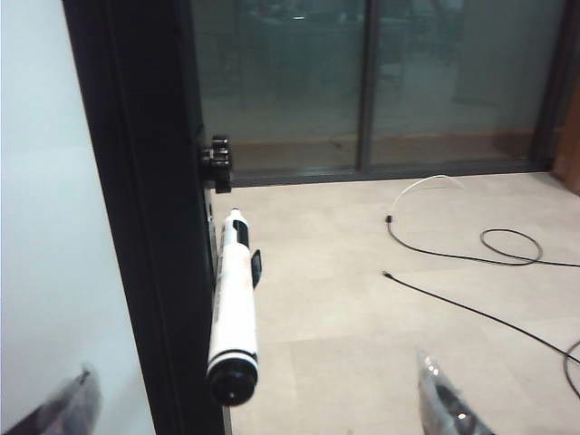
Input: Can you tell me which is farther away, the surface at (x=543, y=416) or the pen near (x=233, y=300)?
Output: The surface at (x=543, y=416).
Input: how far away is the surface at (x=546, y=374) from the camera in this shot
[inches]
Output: About 45.5 inches.
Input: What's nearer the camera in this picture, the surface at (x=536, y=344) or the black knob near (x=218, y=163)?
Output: The black knob near (x=218, y=163).
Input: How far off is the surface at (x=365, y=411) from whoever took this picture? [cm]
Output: About 104.8 centimeters.
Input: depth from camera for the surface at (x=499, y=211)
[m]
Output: About 2.040 meters.
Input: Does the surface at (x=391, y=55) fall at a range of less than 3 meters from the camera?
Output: Yep.
